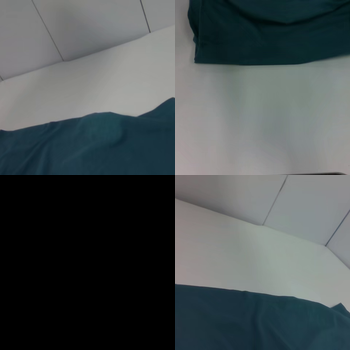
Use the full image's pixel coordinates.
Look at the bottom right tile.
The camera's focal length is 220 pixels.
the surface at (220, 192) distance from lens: 79 centimeters
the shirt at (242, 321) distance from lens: 41 centimeters
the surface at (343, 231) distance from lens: 108 centimeters
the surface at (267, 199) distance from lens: 87 centimeters
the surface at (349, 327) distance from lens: 56 centimeters
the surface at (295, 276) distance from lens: 68 centimeters
